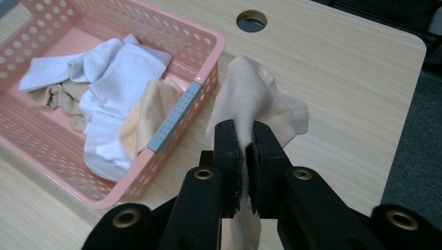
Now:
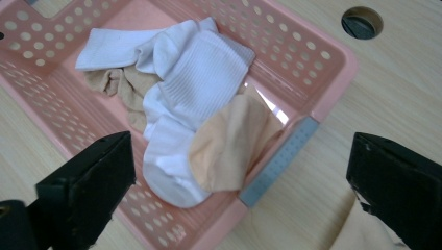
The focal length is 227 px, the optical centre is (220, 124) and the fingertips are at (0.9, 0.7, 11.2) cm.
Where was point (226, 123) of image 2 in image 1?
[142, 103]
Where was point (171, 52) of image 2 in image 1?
[98, 63]
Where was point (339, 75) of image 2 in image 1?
[213, 50]
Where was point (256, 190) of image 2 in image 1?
[158, 136]
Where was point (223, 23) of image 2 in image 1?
[142, 36]
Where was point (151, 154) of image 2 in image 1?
[91, 145]
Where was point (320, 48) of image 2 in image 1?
[202, 36]
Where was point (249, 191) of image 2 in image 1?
[153, 139]
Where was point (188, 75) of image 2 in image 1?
[115, 78]
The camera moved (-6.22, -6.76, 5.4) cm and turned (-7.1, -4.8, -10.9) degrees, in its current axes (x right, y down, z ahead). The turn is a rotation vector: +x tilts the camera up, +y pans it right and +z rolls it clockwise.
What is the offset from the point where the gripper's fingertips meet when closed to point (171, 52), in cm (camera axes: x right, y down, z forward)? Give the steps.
Same point in image 1: (98, 63)
Lens distortion: small
Corrected for the turn = (98, 63) rotated by (7.1, 4.8, 10.9) degrees = (133, 14)
Parallax in x = 133 - 171 = -38 px
Pixels from centre = 133 - 220 = -87 px
Depth = (focal length × move right - pixels from centre × move ahead) / parallax = (227 × (-6.22) - (-87) × 5.4) / (-38) = (-1411.94 - (-469.8)) / (-38) = -942.14 / (-38) = 24.8 cm
Right of the camera = (x - centre x) × depth / focal length = (171 - 220) × 24.8 / 227 = -5.4 cm
Down from the camera = (y - centre y) × depth / focal length = (52 - 124) × 24.8 / 227 = -7.9 cm
From the fingertips = (right, down, depth) - fingertips = (-5.4, -7.9, 24.8) - (0.9, 0.7, 11.2) = (-6.3, -8.6, 13.6) cm
Between the fingers? no
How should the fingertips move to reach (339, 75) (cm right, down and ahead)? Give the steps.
Same point in image 1: (213, 50)
Lens distortion: small
Corrected for the turn = (213, 50) rotated by (7.1, 4.8, 10.9) degrees = (250, 19)
Parallax in x = 250 - 339 = -89 px
Pixels from centre = 250 - 220 = 30 px
Depth = (focal length × move right - pixels from centre × move ahead) / parallax = (227 × (-6.22) - 30 × 5.4) / (-89) = (-1411.94 - 162) / (-89) = -1573.94 / (-89) = 17.7 cm
Right of the camera = (x - centre x) × depth / focal length = (339 - 220) × 17.7 / 227 = 9.3 cm
Down from the camera = (y - centre y) × depth / focal length = (75 - 124) × 17.7 / 227 = -3.8 cm
From the fingertips = (right, down, depth) - fingertips = (9.3, -3.8, 17.7) - (0.9, 0.7, 11.2) = (8.4, -4.5, 6.5) cm
Between the fingers? no
